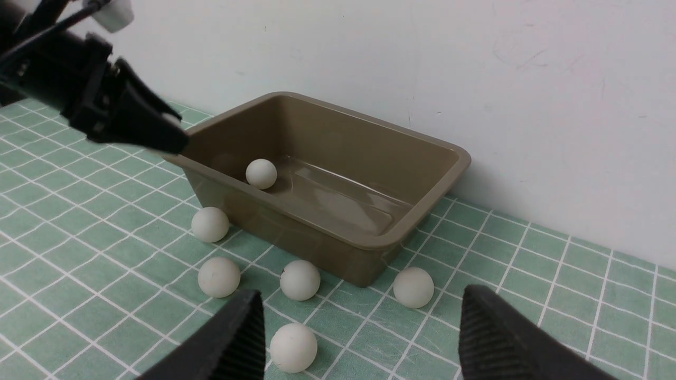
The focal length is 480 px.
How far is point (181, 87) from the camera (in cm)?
87.2
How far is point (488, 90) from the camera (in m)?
0.584
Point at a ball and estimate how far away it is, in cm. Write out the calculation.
Position in the image: (219, 271)
Opposite edges: (209, 296), (228, 259)
Size in pixels = √((228 - 209)² + (296 - 259)²) = 42 px
Real size ≈ 4.0 cm
Distance = focal length × real size / size in pixels = 480 × 4.0 / 42 = 45.7 cm
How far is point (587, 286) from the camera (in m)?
0.543
